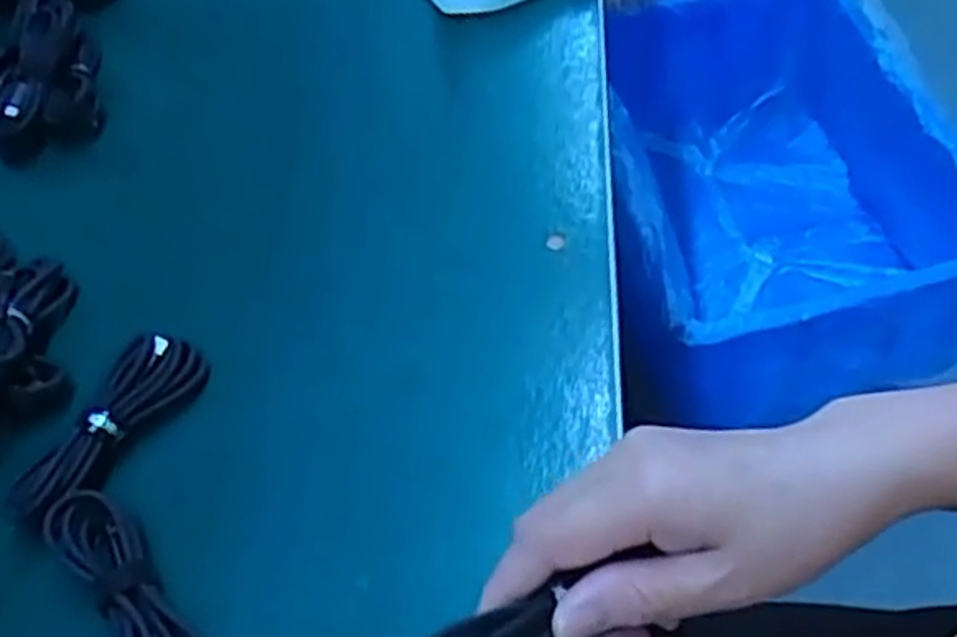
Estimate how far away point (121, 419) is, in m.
0.46
